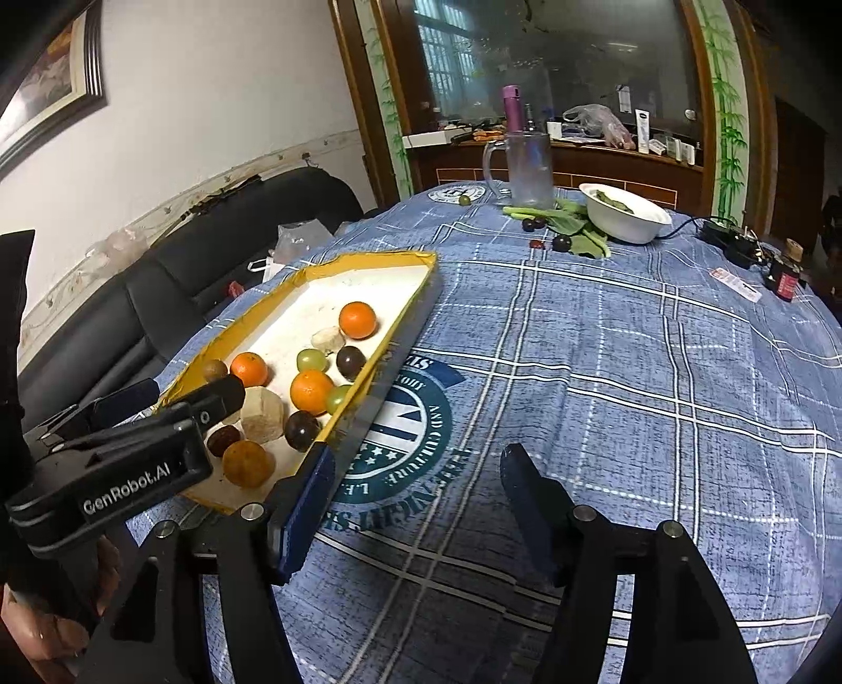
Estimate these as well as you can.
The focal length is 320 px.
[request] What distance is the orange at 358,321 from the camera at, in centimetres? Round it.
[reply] 29 cm.
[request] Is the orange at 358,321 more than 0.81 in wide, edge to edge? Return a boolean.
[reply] True
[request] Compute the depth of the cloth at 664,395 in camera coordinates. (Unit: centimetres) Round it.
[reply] 19 cm.
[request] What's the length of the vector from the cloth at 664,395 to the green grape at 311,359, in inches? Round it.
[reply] 11 in.
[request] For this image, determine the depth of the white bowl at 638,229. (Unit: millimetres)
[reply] 336 mm.
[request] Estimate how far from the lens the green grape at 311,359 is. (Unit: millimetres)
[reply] 264 mm.
